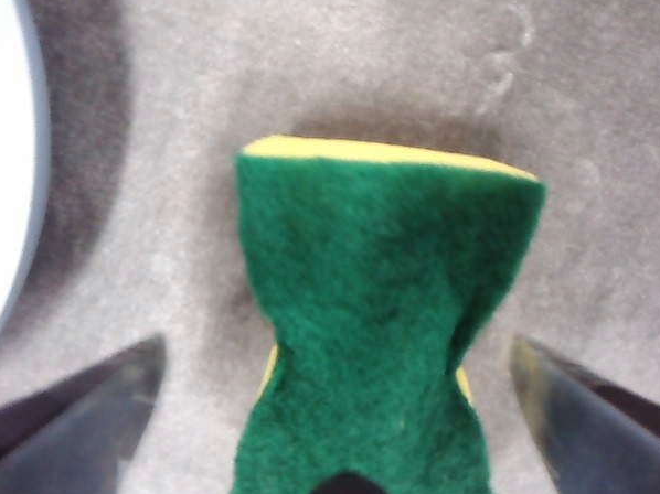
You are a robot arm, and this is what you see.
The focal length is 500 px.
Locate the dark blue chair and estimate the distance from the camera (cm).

not in frame

Point to the plate, then give the depth in cm.

<0, 163>, 13.3 cm

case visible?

no

